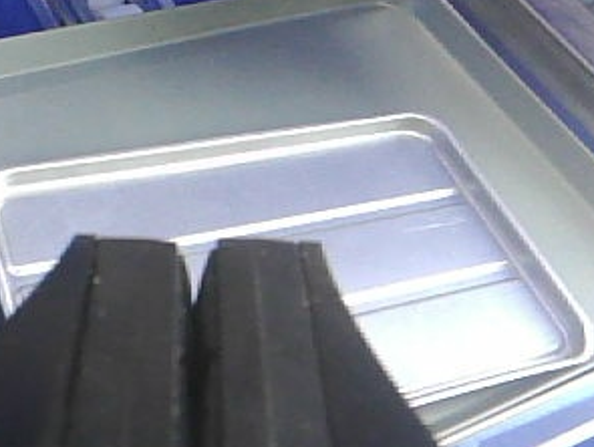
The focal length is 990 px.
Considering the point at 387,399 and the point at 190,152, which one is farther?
the point at 190,152

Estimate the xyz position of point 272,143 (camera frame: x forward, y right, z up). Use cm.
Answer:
(46.9, -1.1, 3.8)

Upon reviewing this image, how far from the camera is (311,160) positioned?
1.540ft

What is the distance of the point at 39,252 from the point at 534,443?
7.98 inches

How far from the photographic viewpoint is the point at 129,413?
8.3 centimetres

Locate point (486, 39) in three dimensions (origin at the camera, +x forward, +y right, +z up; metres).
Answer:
(0.582, 0.110, 0.108)

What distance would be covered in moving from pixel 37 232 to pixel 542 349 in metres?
0.211

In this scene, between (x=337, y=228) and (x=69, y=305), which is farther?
(x=337, y=228)

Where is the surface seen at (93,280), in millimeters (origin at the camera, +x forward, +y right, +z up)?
(102, -21, -6)

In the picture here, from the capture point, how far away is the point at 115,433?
80mm

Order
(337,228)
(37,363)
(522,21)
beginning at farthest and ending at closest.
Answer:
(522,21) > (337,228) > (37,363)

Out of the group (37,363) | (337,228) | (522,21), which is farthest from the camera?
(522,21)

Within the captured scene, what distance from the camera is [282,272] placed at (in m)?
0.106

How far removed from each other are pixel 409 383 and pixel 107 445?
12.95 inches

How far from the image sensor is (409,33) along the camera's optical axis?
1.851ft

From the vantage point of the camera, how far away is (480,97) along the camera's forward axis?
1.762 feet

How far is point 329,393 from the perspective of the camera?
8.8 cm

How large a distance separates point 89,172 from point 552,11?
1.006 feet

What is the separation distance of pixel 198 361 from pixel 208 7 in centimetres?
45.4

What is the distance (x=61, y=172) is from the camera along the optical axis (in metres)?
0.432

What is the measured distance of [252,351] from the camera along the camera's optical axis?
9.3 centimetres

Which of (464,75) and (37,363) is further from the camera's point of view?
(464,75)

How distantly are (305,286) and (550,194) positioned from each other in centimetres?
40.7
